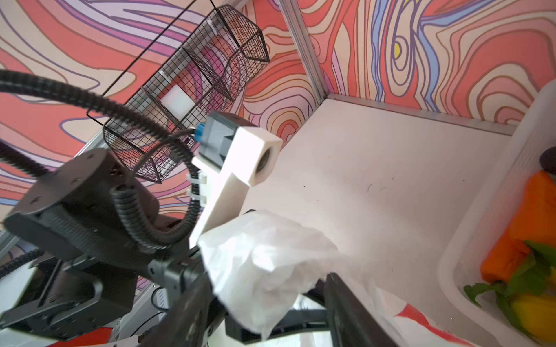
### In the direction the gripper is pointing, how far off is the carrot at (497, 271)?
Roughly 0.106 m ahead of the tips.

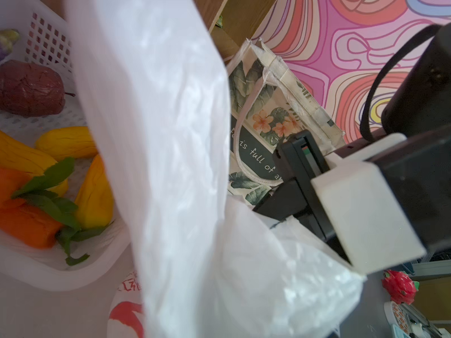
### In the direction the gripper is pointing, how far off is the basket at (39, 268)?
Roughly 0.044 m ahead of the tips.

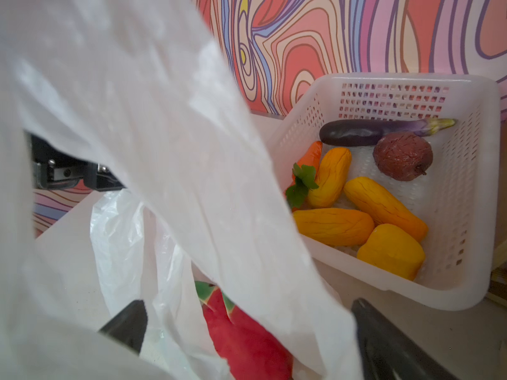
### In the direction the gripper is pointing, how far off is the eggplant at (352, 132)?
Roughly 0.342 m ahead of the tips.

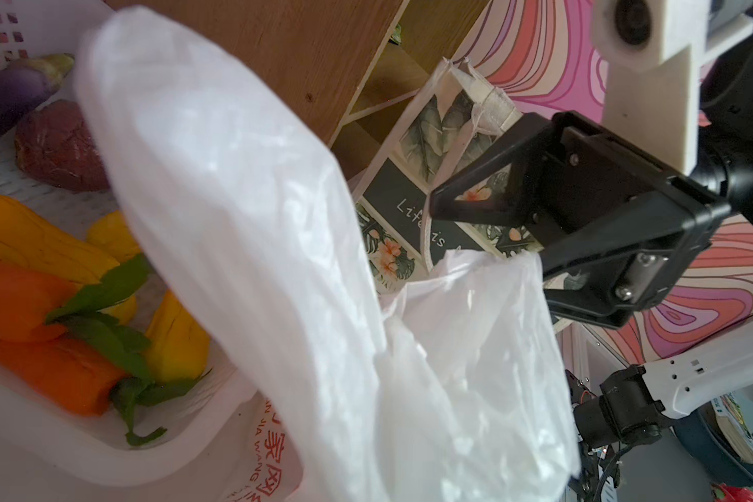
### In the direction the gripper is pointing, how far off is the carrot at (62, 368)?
Roughly 0.105 m ahead of the tips.

